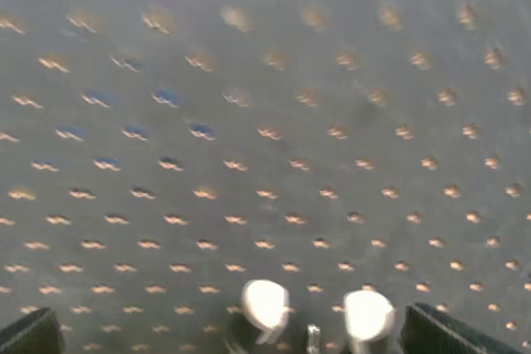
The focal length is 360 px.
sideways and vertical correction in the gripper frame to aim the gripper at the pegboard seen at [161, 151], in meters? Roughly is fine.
Left 0.03 m, up 0.03 m.
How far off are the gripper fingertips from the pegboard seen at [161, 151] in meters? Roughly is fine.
Roughly 0.07 m.
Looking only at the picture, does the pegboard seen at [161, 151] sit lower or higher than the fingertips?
Higher.
